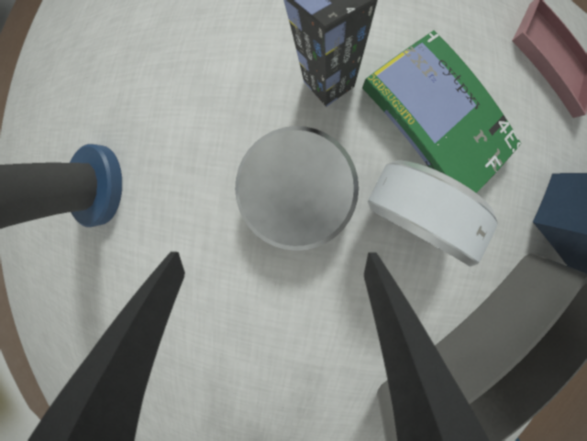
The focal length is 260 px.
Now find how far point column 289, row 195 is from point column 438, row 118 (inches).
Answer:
5.0
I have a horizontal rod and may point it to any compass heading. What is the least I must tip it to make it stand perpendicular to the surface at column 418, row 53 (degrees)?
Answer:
90
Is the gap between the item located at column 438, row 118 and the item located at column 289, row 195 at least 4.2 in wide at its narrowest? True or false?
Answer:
False.
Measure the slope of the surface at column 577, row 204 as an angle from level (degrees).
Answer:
90
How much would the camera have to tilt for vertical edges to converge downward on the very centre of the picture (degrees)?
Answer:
10
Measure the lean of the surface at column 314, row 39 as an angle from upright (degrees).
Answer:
0
